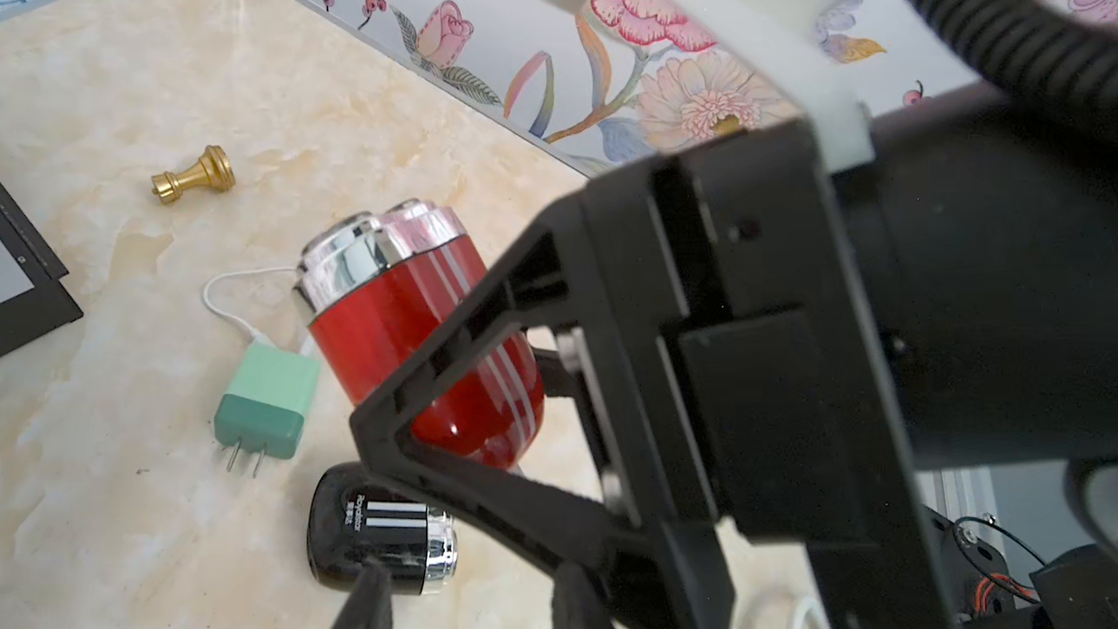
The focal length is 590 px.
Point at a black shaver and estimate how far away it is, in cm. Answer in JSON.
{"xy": [382, 539], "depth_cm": 26.9}
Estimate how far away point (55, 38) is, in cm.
43.7
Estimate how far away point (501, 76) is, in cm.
60.2
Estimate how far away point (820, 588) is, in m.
0.070
